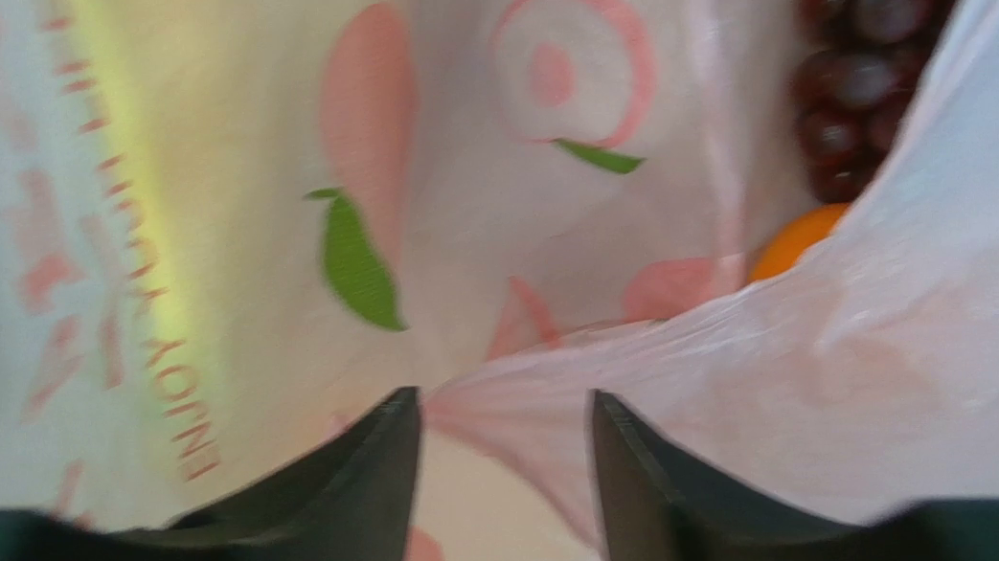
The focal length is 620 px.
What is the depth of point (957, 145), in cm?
22.0
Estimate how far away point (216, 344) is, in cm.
22.3
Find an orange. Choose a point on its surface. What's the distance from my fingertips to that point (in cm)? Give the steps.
Where the fingertips would meet: pixel (506, 402), depth ≈ 14.9 cm
Orange: pixel (808, 229), depth ≈ 24.0 cm
Forward = object depth − fingertip depth = 24.0 − 14.9 = 9.1 cm
Right of the fingertips ≈ 11.8 cm
Down from the fingertips ≈ -5.7 cm
Distance = √(forward² + right² + down²) = √(9.1² + 11.8² + (-5.7)²) = 16.0 cm
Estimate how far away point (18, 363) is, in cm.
20.8
